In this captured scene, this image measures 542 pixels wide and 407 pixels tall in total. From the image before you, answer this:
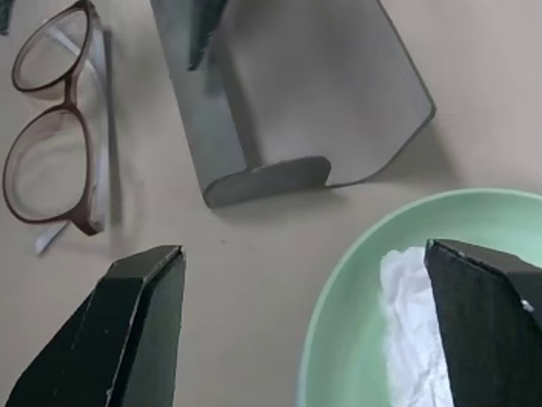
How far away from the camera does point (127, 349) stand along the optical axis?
0.06 m

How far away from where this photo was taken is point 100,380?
2.27 inches

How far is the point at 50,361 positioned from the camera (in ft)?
0.20

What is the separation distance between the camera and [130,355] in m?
0.06

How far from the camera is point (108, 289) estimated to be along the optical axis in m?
0.07

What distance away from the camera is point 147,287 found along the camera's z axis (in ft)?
0.23

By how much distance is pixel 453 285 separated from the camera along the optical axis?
8.6 centimetres
